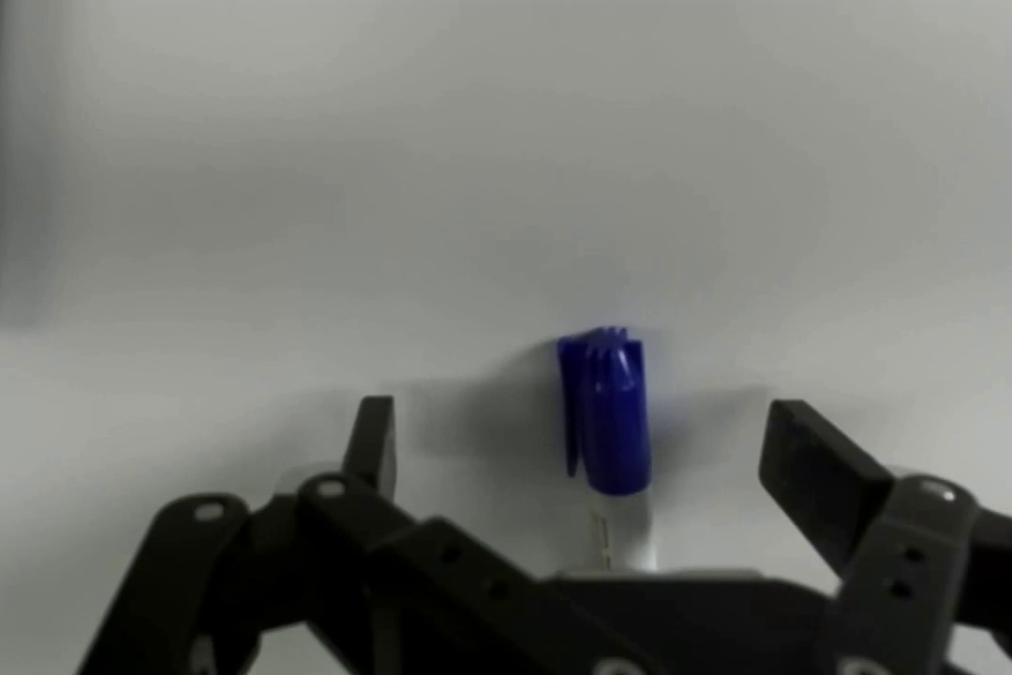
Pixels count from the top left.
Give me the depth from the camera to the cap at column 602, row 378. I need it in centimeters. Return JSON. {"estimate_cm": 16.0}
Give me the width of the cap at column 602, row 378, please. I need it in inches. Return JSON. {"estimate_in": 0.8}
